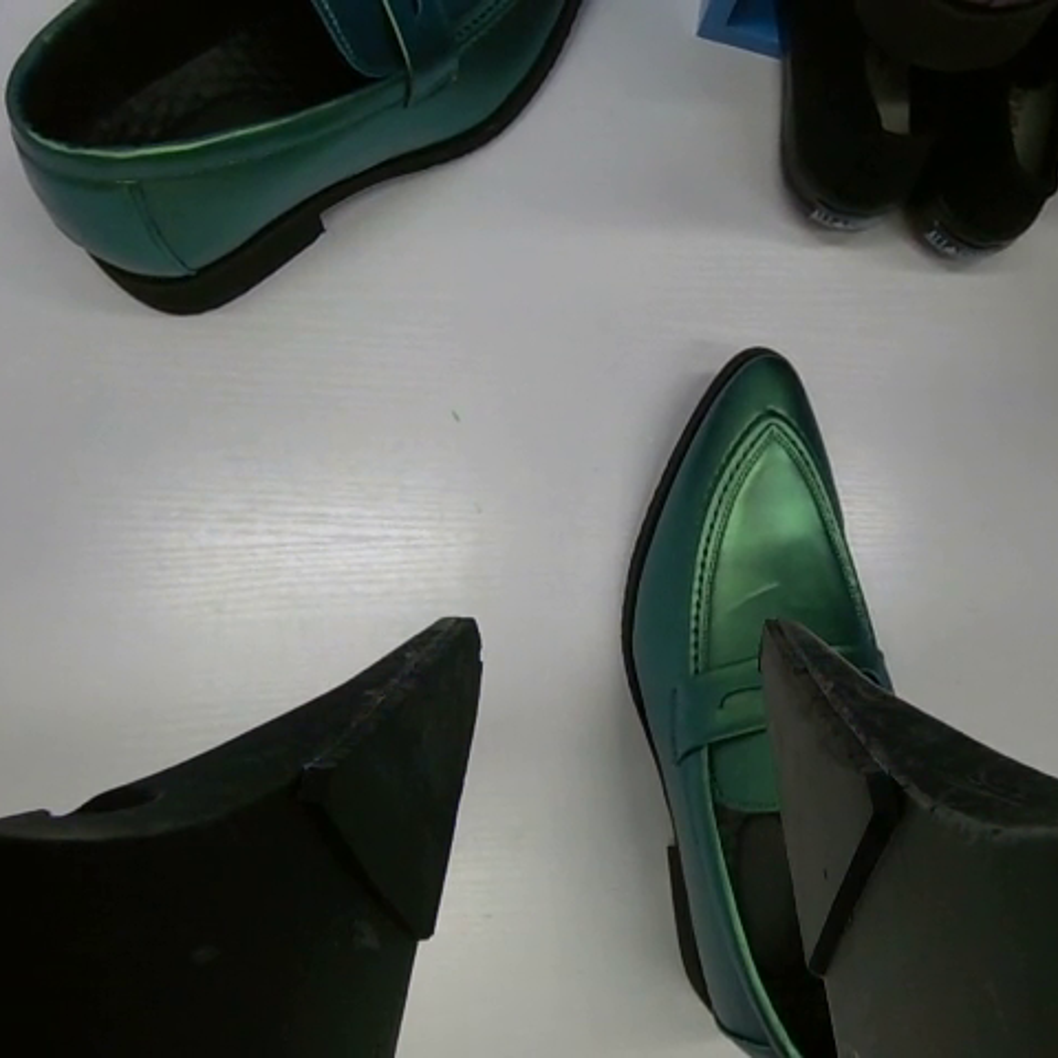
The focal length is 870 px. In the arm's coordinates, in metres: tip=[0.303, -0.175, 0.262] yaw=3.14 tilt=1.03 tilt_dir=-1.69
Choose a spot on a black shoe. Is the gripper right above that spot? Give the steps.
Black shoe: pixel (858, 137)
Where the gripper would land: (530, 648)
Offset right in the image: about 0.134 m
Offset up in the image: about 0.218 m
Image right, in the arm's axes = (cos(yaw), sin(yaw)) = (cos(3.14), sin(3.14)) = (-1.000, 0.002)
Image up, in the arm's axes = (-sin(yaw), cos(yaw)) = (-0.002, -1.000)
Move = offset right * image right + offset up * image up = 0.134 * (-1.000, 0.002) + 0.218 * (-0.002, -1.000) = (-0.134, -0.218) m
Goal = tip + move = (0.303, -0.175) + (-0.134, -0.218) = (0.169, -0.393) m
Distance to move = sqrt((-0.134)^2 + (-0.218)^2) = 0.256 m
Lined up (within 0.02 m)? 0.256 >= 0.02, so no
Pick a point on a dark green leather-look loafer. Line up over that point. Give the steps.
Dark green leather-look loafer: pixel (164, 148)
Where the gripper would land: (530, 648)
Offset right in the image: about -0.131 m
Offset up in the image: about 0.166 m
Image right, in the arm's axes = (cos(yaw), sin(yaw)) = (cos(3.14), sin(3.14)) = (-1.000, 0.002)
Image up, in the arm's axes = (-sin(yaw), cos(yaw)) = (-0.002, -1.000)
Move = offset right * image right + offset up * image up = -0.131 * (-1.000, 0.002) + 0.166 * (-0.002, -1.000) = (0.131, -0.166) m
Goal = tip + move = (0.303, -0.175) + (0.131, -0.166) = (0.434, -0.341) m
Distance to move = sqrt(0.131^2 + (-0.166)^2) = 0.211 m
Lined up before moving (within 0.02 m)? 0.211 >= 0.02, so no
